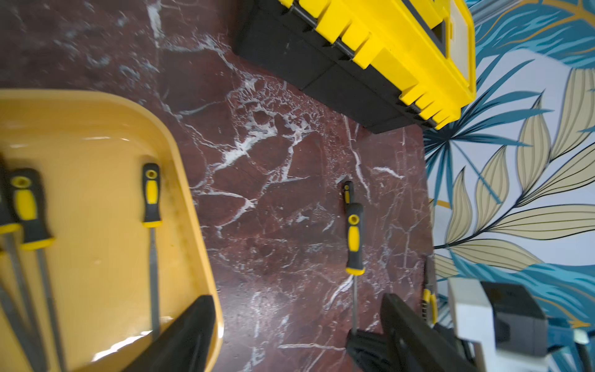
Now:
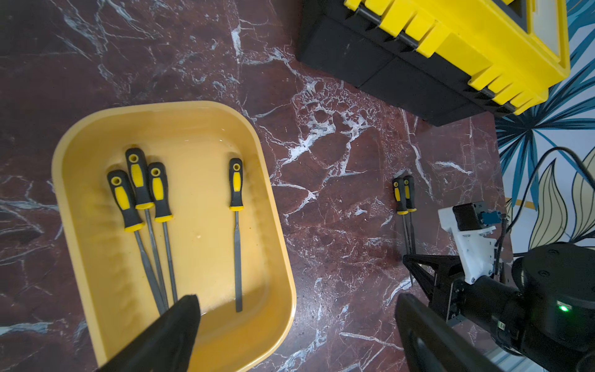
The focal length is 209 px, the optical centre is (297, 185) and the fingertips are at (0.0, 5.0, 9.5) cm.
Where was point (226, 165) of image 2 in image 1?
[138, 172]
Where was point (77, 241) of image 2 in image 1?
out of view
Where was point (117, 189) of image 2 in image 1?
out of view
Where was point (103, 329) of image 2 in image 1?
out of view
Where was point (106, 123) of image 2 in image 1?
out of view
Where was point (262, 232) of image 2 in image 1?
[186, 249]
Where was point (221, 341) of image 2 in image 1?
out of view
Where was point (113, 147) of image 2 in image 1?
out of view
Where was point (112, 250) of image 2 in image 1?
out of view
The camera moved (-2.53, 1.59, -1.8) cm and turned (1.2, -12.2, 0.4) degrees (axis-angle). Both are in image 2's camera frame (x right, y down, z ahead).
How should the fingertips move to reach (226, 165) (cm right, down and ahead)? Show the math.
In image 1: (138, 172)
Lens distortion: small
With the camera's turn undone = (138, 172) rotated by (-1.2, 12.2, -0.4) degrees = (199, 179)
Parallax in x = 199 - 226 = -27 px
Pixels from centre = 199 - 297 = -98 px
Depth = (focal length * move right - pixels from centre * move ahead) / parallax = (209 * (-2.53) - (-98) * (-1.8)) / (-27) = (-528.77 - 176.4) / (-27) = -705.17 / (-27) = 26.1 cm
Right of the camera ≈ -8.8 cm
Down from the camera ≈ -2.3 cm
Offset = (right, down, depth) - fingertips = (-8.8, -2.3, 26.1) - (0.0, 5.0, 9.5) = (-8.8, -7.3, 16.6) cm
Between the fingers? no
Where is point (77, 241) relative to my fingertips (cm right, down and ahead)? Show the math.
In image 1: out of view, so can't triangulate
Estimated depth ≈ 15.7 cm
Right of the camera ≈ -16.6 cm
Down from the camera ≈ 4.0 cm
Offset = (right, down, depth) - fingertips = (-16.6, 4.0, 15.7) - (0.0, 5.0, 9.5) = (-16.6, -1.0, 6.2) cm
Between the fingers? no
